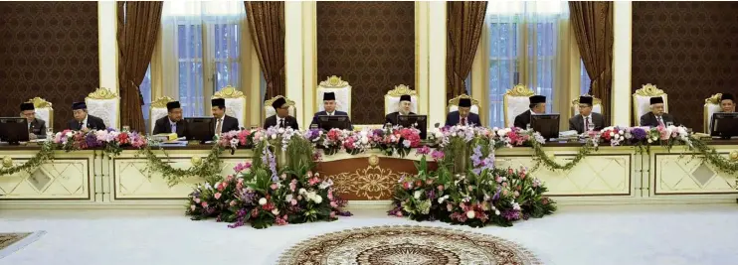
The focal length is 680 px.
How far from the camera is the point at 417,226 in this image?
561 cm

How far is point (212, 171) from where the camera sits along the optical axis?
619cm

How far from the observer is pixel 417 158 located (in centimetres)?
618

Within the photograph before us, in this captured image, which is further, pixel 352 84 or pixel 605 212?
pixel 352 84

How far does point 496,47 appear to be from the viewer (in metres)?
9.63

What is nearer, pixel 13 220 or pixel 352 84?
pixel 13 220

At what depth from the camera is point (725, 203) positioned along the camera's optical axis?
256 inches

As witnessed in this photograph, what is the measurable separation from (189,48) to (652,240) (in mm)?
6790

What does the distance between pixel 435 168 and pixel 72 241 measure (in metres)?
3.07

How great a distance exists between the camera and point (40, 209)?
21.0 feet

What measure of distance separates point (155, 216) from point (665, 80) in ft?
23.8

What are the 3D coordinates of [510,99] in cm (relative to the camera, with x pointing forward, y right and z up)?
(816, 169, 39)

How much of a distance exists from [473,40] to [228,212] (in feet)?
15.7

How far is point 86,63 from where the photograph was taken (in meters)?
9.62

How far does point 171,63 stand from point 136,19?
748mm

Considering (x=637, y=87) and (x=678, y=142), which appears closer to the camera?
(x=678, y=142)

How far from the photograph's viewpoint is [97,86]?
966cm

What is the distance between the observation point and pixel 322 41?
9.50 meters

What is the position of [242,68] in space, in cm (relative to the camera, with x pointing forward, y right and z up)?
(958, -178, 89)

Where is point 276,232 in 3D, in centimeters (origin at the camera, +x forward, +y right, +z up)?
(544, -73, -80)

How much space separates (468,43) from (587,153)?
3443mm
